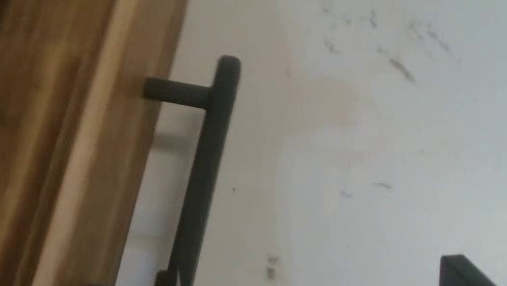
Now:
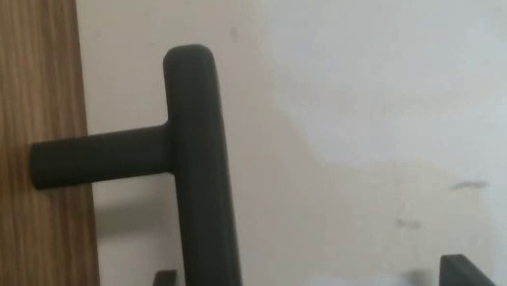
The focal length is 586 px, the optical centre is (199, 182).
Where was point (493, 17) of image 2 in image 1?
[425, 106]
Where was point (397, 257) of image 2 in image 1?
[334, 209]
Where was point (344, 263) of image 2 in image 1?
[306, 204]
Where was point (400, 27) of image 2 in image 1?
[375, 96]
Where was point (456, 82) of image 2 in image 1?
[394, 132]
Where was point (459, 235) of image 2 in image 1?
[370, 208]
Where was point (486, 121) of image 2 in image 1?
[403, 156]
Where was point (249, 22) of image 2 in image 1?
[298, 68]
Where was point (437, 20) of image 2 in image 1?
[395, 99]
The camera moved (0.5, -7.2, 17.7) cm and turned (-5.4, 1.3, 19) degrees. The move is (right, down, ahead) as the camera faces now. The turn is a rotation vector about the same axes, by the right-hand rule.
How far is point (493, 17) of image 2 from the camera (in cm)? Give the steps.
Match in image 1: (425, 106)
Lens distortion: small
Corrected for the turn = (425, 106) rotated by (5.4, -1.3, -19) degrees = (368, -18)
Disparity in x = 368 - 493 = -125 px
Pixels from centre = 368 - 199 = 169 px
Depth = (focal length · move right - pixels from centre · move ahead) / disparity = (586 · 0.5 - 169 · 17.7) / (-125) = (293 - 2991.3) / (-125) = -2698.3 / (-125) = 21.6 cm
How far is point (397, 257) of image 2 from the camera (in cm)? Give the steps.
Match in image 1: (334, 209)
Lens distortion: small
Corrected for the turn = (334, 209) rotated by (5.4, -1.3, -19) degrees = (313, 112)
Disparity in y = 112 - 257 = -145 px
Pixels from centre = 112 - 182 = -70 px
Depth = (focal length · move down - pixels from centre · move ahead) / disparity = (586 · (-7.2) - (-70) · 17.7) / (-145) = (-4219.2 - (-1239)) / (-145) = -2980.2 / (-145) = 20.6 cm
